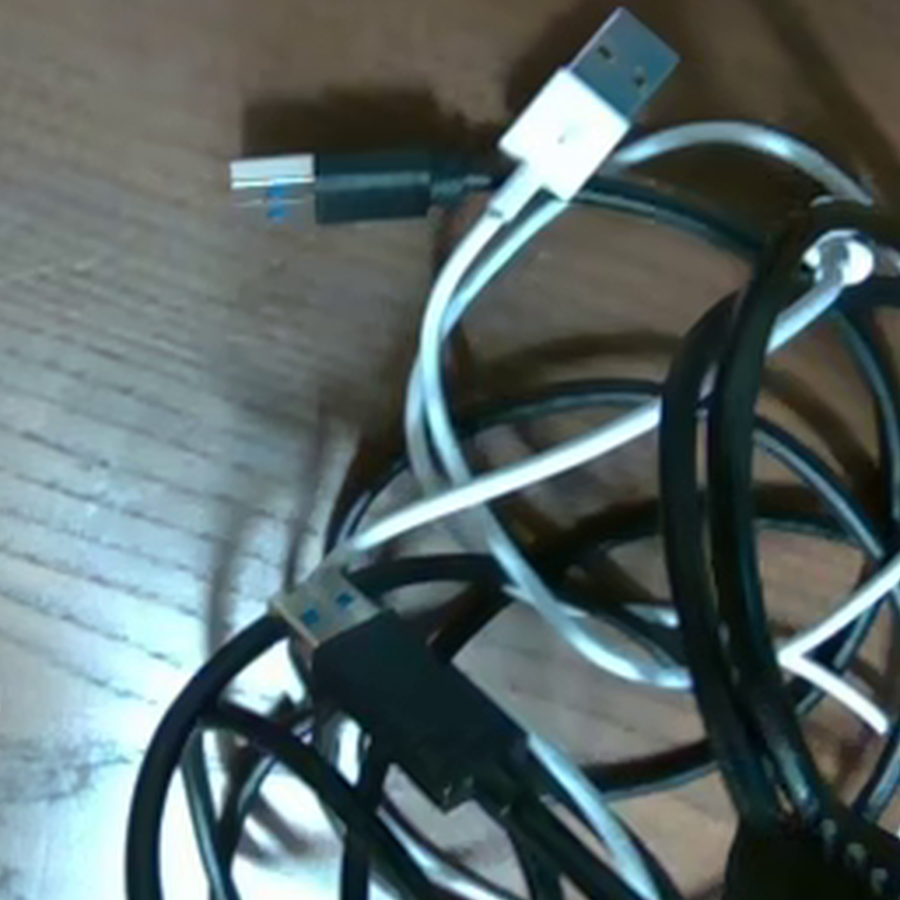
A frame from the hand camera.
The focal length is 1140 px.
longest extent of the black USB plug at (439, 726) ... 4 centimetres
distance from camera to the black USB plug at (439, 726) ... 15 centimetres
